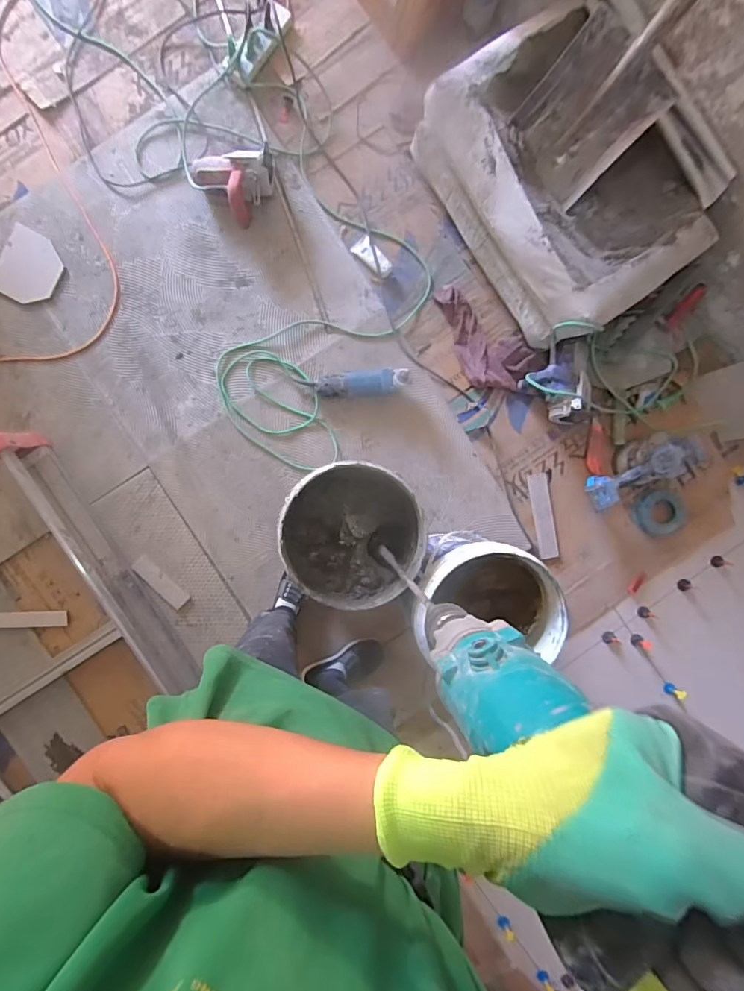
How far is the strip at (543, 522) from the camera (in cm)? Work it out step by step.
Edges: (536, 472), (550, 560)
True size ≈ 25.2 cm
Size in the image = √((550 − 536)² + (560 − 472)²) = 89 px
Focal length ≈ 460 px
Depth = focal length × true size / size in the image = 460 × 25.2 / 89 = 130.2 cm
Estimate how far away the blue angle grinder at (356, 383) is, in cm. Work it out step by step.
Edges: (313, 387), (408, 379)
True size ≈ 25.5 cm
Size in the image = √((408 − 313)² + (387 − 379)²) = 95 px
Depth = focal length × true size / size in the image = 460 × 25.5 / 95 = 123.5 cm
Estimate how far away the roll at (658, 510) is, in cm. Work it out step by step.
Edges: (631, 513), (686, 513)
True size ≈ 15.2 cm
Size in the image = 686 − 631 = 55 px
Depth = focal length × true size / size in the image = 460 × 15.2 / 55 = 127.1 cm
